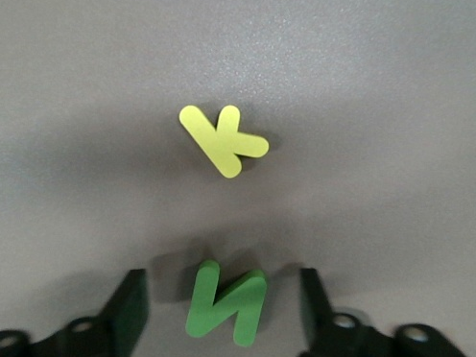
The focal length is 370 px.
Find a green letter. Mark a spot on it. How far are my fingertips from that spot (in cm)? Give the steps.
Where the fingertips would meet: pixel (223, 283), depth ≈ 16.4 cm
Green letter: pixel (226, 302), depth ≈ 15.3 cm
Forward = object depth - fingertip depth = 15.3 - 16.4 = -1.1 cm
Right of the fingertips ≈ 0.2 cm
Down from the fingertips ≈ 0.4 cm
Straight-line distance = √(forward² + right² + down²) = √((-1.1)² + 0.2² + 0.4²) = 1.2 cm
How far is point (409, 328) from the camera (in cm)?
10.6
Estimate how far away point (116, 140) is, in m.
0.15
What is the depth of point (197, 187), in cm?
15.4
